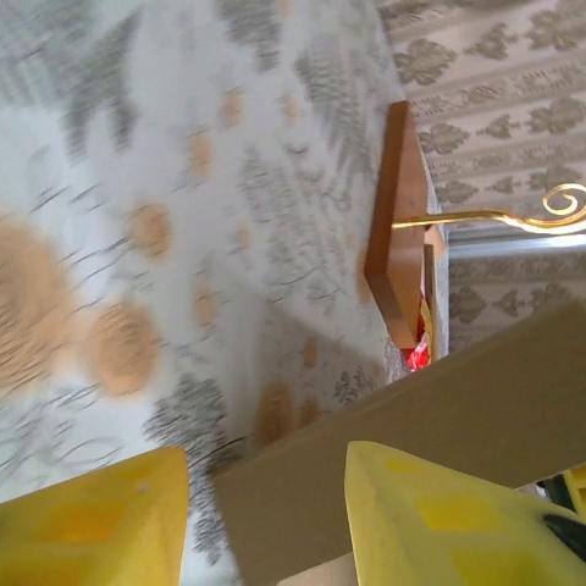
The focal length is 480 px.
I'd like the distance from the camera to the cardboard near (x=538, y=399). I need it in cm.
14.8

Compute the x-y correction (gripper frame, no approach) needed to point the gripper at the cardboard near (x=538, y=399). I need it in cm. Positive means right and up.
8.6, -2.3

